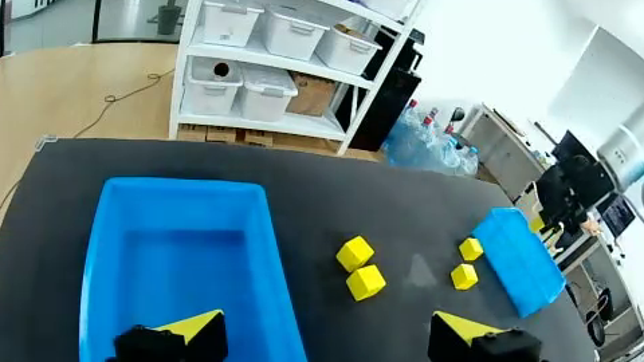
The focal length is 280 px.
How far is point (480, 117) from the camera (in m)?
2.778
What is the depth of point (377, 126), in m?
1.927
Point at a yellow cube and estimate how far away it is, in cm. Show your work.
Position in the image: (365, 280)
Opposite edges: (351, 289), (380, 275)
Size in the image = sqrt((380 - 351)^2 + (289 - 275)^2) = 32 px
Physical size ≈ 3.8 cm
Depth = focal length * physical size / size in the image = 280 * 3.8 / 32 = 33.2 cm
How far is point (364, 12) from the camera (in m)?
1.179
